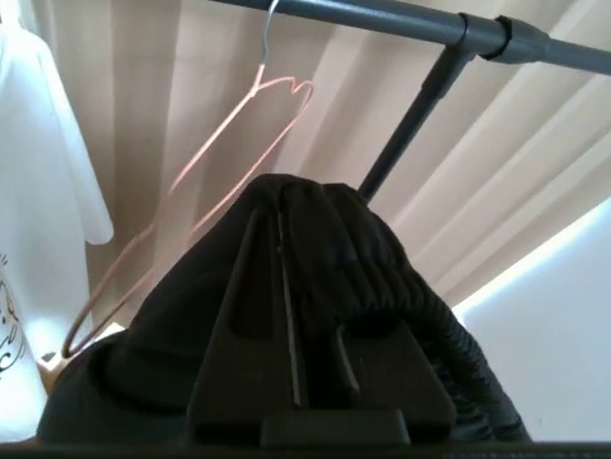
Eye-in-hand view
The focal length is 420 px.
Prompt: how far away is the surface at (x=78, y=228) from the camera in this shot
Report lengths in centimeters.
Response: 61.6 centimeters.

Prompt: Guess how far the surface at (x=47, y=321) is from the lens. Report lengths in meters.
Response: 0.727 meters.

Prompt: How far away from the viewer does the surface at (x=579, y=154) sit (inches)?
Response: 42.6 inches.

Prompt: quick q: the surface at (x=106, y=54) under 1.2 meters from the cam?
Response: Yes.

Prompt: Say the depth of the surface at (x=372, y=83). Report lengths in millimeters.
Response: 733 millimeters.

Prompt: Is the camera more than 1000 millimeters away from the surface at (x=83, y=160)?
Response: No.

